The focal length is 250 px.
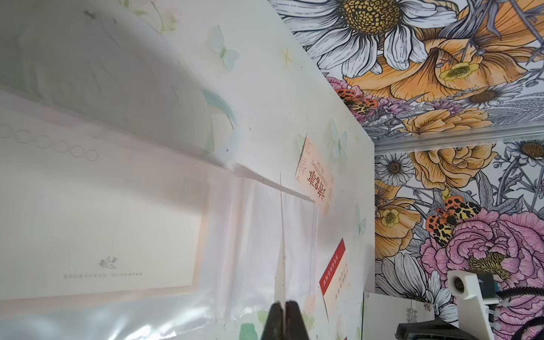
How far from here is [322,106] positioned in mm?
516

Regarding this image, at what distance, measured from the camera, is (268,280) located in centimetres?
31.5

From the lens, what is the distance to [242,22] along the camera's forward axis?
0.330 meters

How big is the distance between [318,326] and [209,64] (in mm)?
438

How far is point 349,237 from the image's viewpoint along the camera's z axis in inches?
23.54

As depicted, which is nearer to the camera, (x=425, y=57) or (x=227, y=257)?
(x=227, y=257)

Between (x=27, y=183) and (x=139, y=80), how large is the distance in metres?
0.105

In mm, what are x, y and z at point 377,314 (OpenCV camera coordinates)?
(280, 358, 621)

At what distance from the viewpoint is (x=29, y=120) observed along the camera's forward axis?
0.522 feet

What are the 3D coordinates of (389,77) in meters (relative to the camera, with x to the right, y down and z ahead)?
(0.261, -0.190, 0.535)

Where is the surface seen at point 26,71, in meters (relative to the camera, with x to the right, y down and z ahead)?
(-0.149, -0.056, 0.162)

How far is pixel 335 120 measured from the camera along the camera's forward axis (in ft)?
1.867

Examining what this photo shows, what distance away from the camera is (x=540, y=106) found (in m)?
0.569

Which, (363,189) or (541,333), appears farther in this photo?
(363,189)

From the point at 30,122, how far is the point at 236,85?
0.196 metres

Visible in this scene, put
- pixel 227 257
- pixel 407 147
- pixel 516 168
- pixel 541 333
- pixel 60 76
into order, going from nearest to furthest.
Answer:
1. pixel 60 76
2. pixel 227 257
3. pixel 541 333
4. pixel 516 168
5. pixel 407 147

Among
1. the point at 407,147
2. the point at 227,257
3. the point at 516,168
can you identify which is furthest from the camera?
the point at 407,147

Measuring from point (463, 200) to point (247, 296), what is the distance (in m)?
0.756

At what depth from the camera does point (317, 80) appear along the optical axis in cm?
50.3

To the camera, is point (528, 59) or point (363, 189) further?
point (363, 189)

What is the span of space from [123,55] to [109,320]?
18.8 centimetres

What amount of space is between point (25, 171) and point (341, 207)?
519mm

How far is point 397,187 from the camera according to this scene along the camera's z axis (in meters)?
0.839
